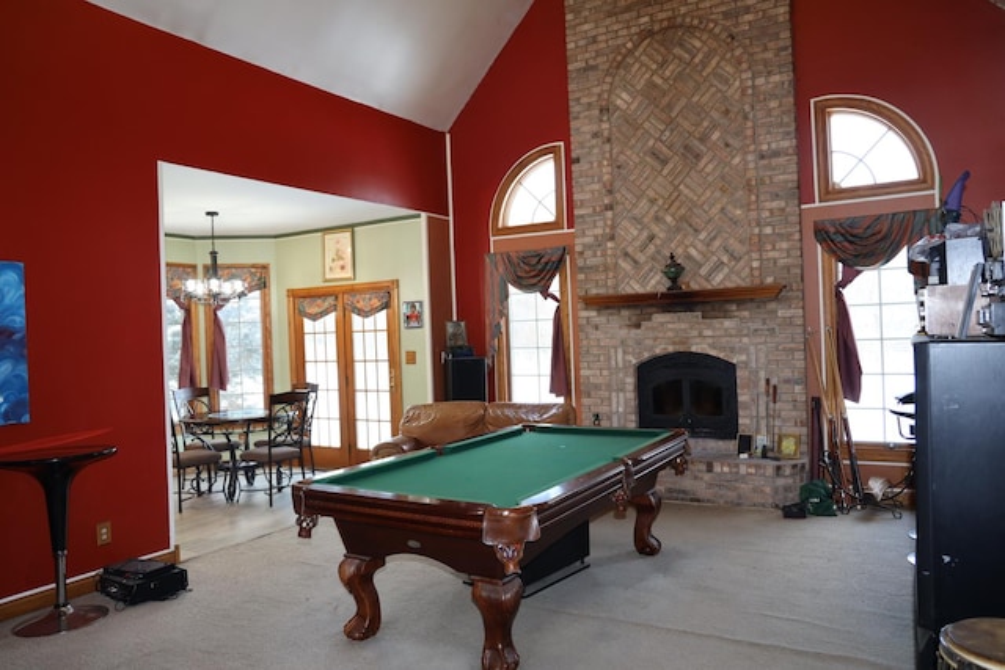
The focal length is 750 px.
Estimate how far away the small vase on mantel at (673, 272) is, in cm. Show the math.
Edges: (674, 254), (667, 290)
Actual size ~ 32.7 cm
Size in the image = sqrt((674 - 667)**2 + (290 - 254)**2) = 37 px
Depth = focal length * actual size / size in the image = 750 * 32.7 / 37 = 662.8 cm
